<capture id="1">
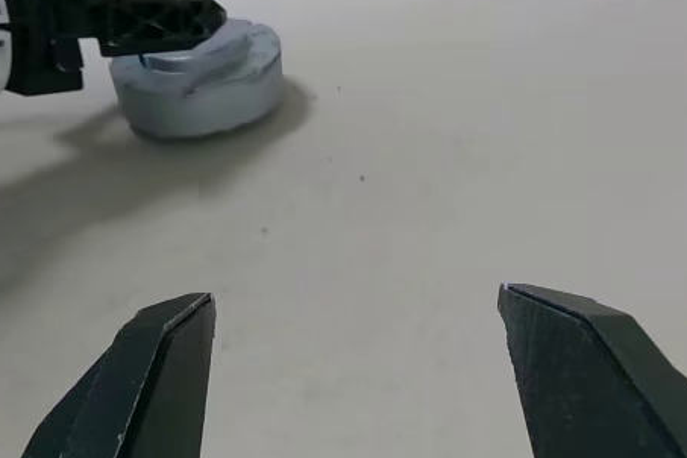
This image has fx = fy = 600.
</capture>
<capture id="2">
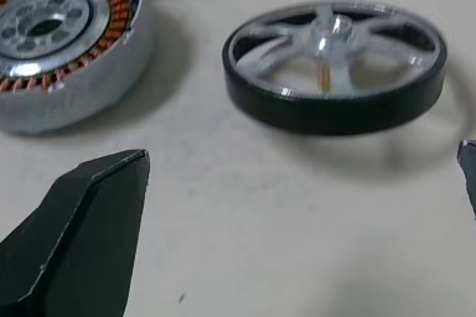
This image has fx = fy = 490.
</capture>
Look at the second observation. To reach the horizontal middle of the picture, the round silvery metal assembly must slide left.
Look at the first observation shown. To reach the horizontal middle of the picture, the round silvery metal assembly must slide right.
